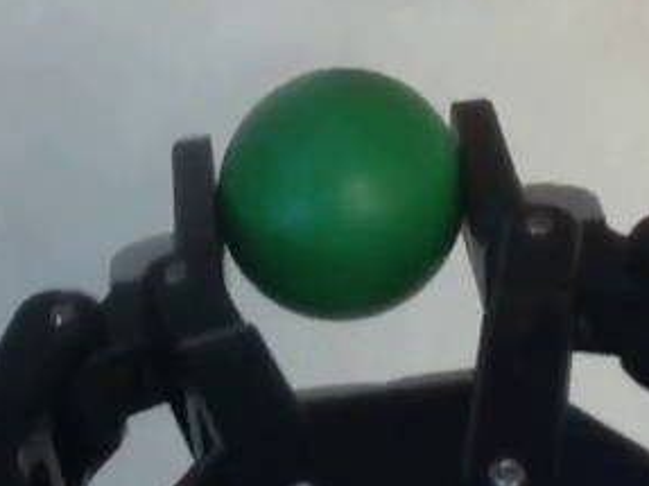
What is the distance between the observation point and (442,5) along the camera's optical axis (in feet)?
1.451

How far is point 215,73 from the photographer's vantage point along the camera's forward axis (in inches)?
17.77

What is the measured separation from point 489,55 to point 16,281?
0.590 feet

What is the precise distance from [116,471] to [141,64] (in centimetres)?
16.6

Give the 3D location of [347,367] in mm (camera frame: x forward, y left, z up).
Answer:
(503, -8, -45)

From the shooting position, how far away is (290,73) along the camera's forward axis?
0.452m

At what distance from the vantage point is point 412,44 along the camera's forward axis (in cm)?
44.8

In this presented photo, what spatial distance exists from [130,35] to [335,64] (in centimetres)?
6.7

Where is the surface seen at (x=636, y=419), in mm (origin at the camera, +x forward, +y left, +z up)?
(515, -113, -65)

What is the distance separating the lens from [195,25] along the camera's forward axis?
44.4 cm

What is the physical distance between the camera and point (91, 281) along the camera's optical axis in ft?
1.593

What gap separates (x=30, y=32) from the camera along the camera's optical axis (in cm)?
44.5

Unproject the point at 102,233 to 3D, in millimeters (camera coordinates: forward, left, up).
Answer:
(477, 77, 4)

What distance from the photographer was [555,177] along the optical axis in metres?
0.469

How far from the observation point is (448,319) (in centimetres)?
49.4
